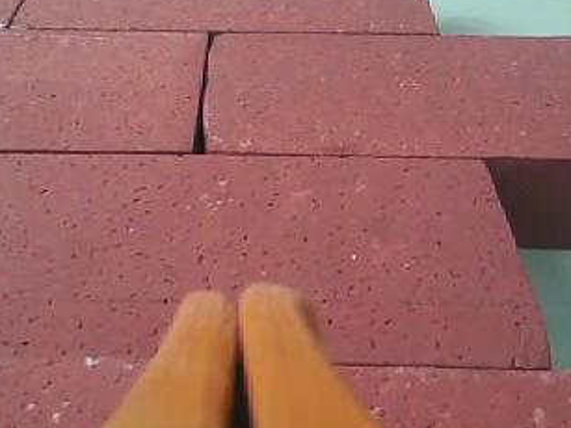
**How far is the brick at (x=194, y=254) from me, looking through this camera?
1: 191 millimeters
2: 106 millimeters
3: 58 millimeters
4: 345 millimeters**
4

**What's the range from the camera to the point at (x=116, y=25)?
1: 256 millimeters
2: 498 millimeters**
2

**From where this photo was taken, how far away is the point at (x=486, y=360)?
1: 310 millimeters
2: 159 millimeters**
1

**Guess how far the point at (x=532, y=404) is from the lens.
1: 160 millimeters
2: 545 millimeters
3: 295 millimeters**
3

